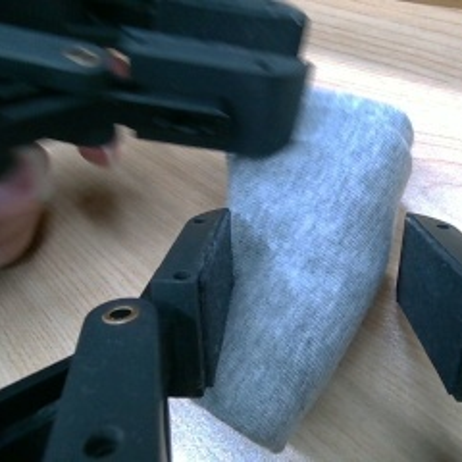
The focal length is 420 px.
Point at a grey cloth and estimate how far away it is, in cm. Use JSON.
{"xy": [314, 195], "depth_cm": 8.6}
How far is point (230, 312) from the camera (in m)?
0.088
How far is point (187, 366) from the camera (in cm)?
6.8
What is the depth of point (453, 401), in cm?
9.5
